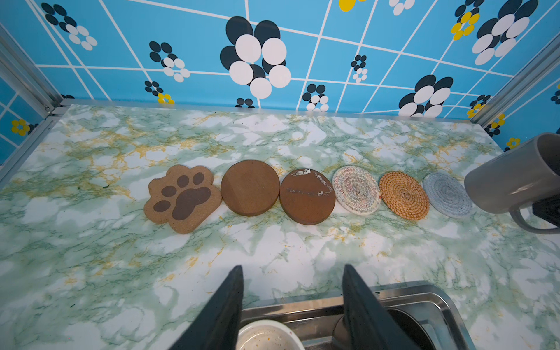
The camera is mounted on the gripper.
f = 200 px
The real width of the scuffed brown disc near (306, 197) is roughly 4.3 inches.
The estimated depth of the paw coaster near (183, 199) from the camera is 13.3 inches.
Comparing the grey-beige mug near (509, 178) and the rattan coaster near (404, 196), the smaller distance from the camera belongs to the grey-beige mug.
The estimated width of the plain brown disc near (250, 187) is 4.3 inches.
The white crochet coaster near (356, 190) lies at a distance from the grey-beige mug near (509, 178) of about 8.6 inches.
